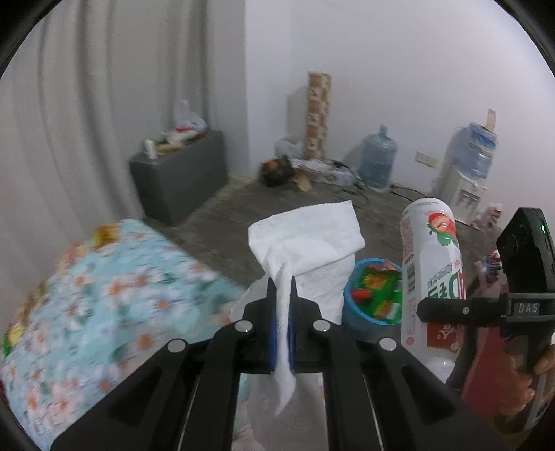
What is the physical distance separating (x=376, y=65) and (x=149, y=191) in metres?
1.699

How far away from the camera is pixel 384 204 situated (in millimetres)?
1294

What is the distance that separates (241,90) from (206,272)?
4.173 feet

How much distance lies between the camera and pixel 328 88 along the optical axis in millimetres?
1221

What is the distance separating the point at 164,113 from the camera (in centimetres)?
108.1

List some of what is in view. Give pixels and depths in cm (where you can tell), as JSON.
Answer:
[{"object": "floral cloth", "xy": [103, 305], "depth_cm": 22.7}, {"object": "floor", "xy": [221, 229], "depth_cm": 107.8}, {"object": "white tissue", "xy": [305, 239]}]

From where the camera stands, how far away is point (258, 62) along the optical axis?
1.067m

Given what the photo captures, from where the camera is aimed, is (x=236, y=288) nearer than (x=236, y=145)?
Yes

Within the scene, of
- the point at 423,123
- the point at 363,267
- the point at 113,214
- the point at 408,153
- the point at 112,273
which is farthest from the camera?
the point at 408,153

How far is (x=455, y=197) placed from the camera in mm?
1134

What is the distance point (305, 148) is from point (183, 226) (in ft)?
3.537

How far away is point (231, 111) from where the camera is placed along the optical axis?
125.0cm

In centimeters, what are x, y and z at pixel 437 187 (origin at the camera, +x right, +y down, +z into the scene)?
(130.5, -37.3, 136.2)

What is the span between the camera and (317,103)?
1.293 meters

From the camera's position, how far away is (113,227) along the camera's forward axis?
13.95 inches

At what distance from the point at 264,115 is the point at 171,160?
78.9cm

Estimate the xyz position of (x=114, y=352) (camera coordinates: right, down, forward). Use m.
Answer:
(-0.206, 0.151, 0.180)
